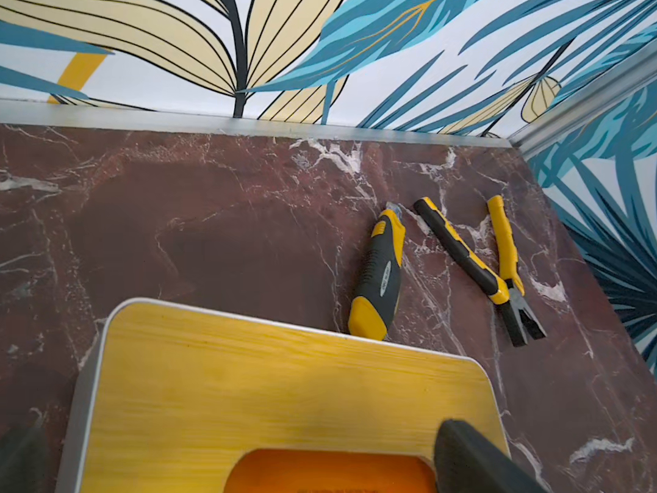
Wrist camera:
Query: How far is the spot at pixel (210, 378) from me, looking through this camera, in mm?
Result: 156 mm from the camera.
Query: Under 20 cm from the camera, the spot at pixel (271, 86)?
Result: No
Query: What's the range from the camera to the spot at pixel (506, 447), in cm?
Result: Somewhere near 24.3 cm.
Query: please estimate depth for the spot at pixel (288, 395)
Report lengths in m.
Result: 0.174 m or so.
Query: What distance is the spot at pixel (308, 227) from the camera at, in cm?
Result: That's 35.4 cm.
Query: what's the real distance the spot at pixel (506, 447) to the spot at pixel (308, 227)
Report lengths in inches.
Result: That's roughly 7.4 in.
